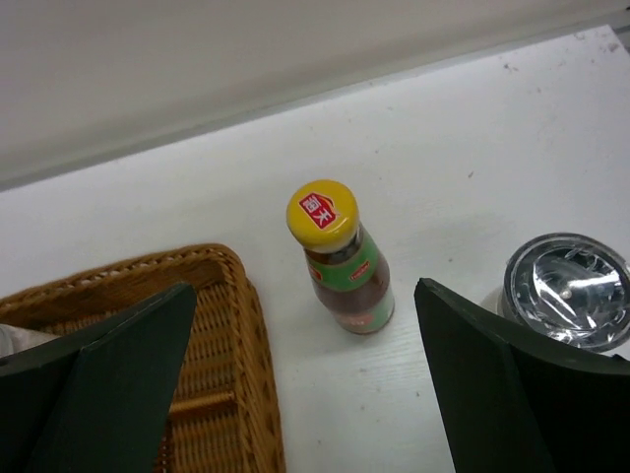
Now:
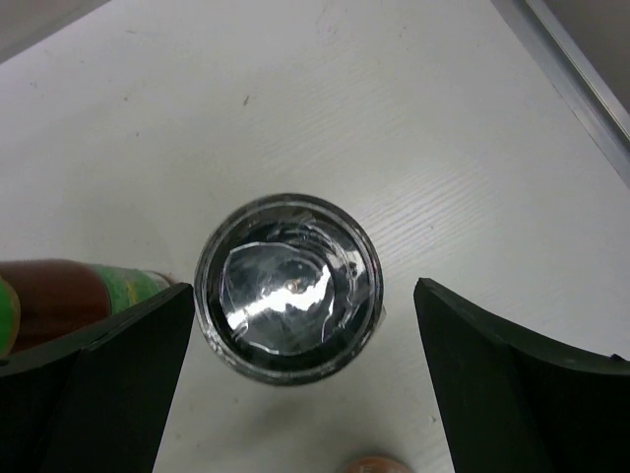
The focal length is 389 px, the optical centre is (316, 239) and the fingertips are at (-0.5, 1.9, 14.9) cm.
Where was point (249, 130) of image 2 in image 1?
[470, 196]
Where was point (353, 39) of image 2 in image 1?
[567, 151]
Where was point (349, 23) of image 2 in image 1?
[565, 138]
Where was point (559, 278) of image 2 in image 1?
out of view
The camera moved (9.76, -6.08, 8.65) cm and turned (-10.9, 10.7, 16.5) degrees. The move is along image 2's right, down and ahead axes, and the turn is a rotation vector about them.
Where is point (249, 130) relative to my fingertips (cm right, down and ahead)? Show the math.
Same point in image 1: (470, 196)
Lens distortion: small
With the camera's turn undone = (470, 196) rotated by (10.9, -10.7, -16.5) degrees = (368, 91)
Disparity in x = 368 - 249 = 119 px
Pixels from centre = 368 - 316 = 52 px
Depth = (focal length * move right - pixels from centre * move ahead) / disparity = (389 * 9.76 - 52 * 8.65) / 119 = (3796.64 - 449.8) / 119 = 3346.84 / 119 = 28.1 cm
Right of the camera = (x - centre x) * depth / focal length = (249 - 316) * 28.1 / 389 = -4.8 cm
Down from the camera = (y - centre y) * depth / focal length = (130 - 239) * 28.1 / 389 = -7.9 cm
From the fingertips = (right, down, depth) - fingertips = (-4.8, -7.9, 28.1) - (-0.5, 1.9, 14.9) = (-4.3, -9.8, 13.2) cm
Would the fingertips close on that exact spot? no
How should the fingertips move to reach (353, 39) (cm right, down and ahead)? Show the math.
Same point in image 1: (567, 151)
Lens distortion: small
With the camera's turn undone = (567, 151) rotated by (10.9, -10.7, -16.5) degrees = (446, 23)
Disparity in x = 446 - 353 = 93 px
Pixels from centre = 446 - 316 = 130 px
Depth = (focal length * move right - pixels from centre * move ahead) / disparity = (389 * 9.76 - 130 * 8.65) / 93 = (3796.64 - 1124.5) / 93 = 2672.14 / 93 = 28.7 cm
Right of the camera: about 2.8 cm
Down from the camera: about -14.9 cm
From the fingertips = (right, down, depth) - fingertips = (2.8, -14.9, 28.7) - (-0.5, 1.9, 14.9) = (3.3, -16.8, 13.8) cm
Would the fingertips close on that exact spot? no
